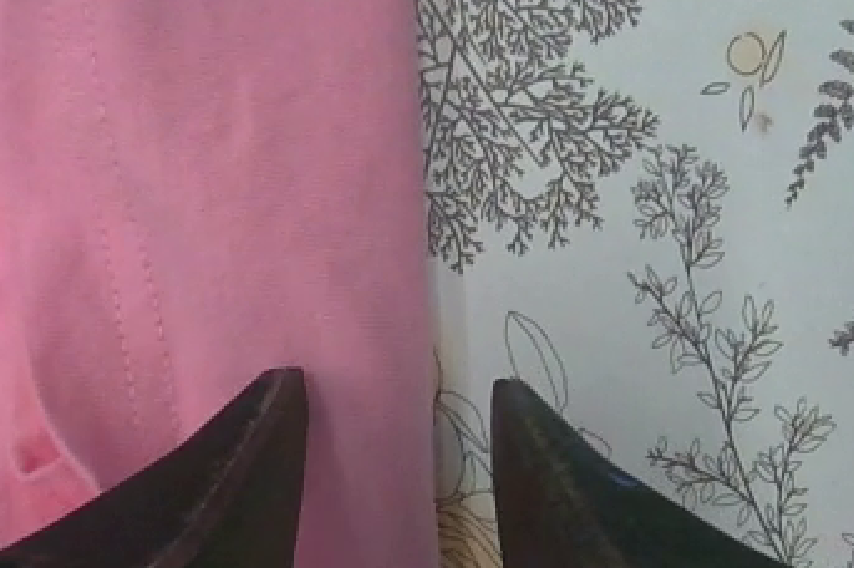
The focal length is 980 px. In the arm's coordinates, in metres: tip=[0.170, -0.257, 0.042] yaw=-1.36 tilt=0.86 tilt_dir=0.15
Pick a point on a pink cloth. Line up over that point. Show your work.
Pink cloth: at (21, 98)
Going straight down, the gripper lands at: (390, 388)
Gap right in the image ~ -0.056 m
Gap up in the image ~ 0.045 m
Image right, in the arm's axes = (cos(yaw), sin(yaw)) = (cos(-1.36), sin(-1.36)) = (0.209, -0.978)
Image up, in the arm's axes = (-sin(yaw), cos(yaw)) = (0.978, 0.209)
Move = gap right * image right + gap up * image up = -0.056 * (0.209, -0.978) + 0.045 * (0.978, 0.209) = (0.032, 0.064) m
Target = tip + move = (0.170, -0.257) + (0.032, 0.064) = (0.202, -0.193) m
Length of the move = sqrt(0.032**2 + 0.064**2) = 0.072 m
Lined up already (within 0.02 m)? 0.072 >= 0.02, so no
